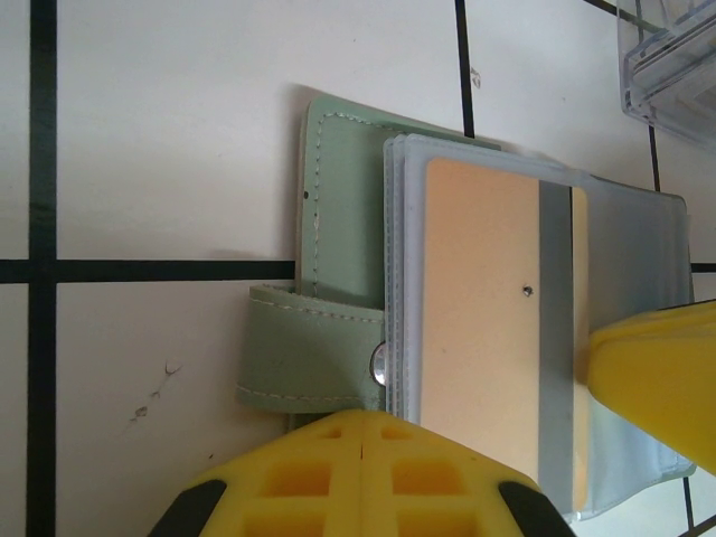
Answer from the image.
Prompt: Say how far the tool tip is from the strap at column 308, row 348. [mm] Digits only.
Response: 24

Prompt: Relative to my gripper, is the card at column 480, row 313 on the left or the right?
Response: right

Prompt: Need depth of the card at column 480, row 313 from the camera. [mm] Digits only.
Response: 103

